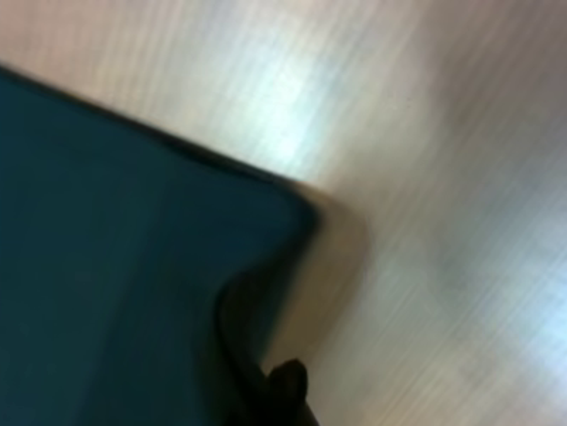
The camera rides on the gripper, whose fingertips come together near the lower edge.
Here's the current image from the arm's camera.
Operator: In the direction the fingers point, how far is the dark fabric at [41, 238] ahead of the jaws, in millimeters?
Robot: around 110 mm
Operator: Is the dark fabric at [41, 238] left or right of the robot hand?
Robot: left
